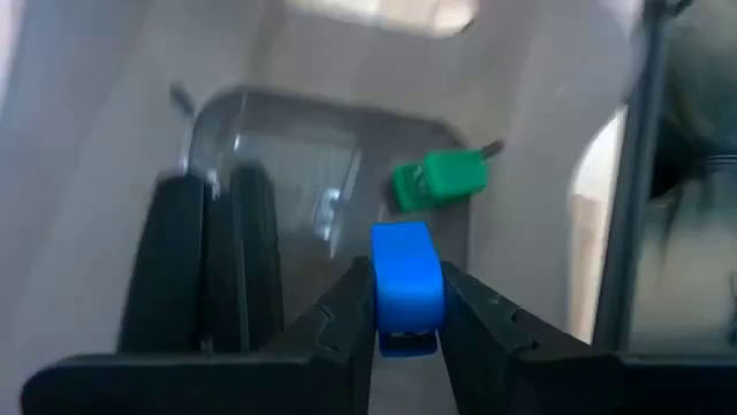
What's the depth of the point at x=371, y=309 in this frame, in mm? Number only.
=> 81
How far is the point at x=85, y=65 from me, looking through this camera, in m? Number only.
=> 0.153
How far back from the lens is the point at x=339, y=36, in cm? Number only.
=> 18.5
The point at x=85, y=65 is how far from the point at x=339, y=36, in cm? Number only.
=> 11.1
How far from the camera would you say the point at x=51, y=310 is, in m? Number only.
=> 0.141
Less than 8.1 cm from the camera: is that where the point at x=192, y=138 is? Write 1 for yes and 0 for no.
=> 0
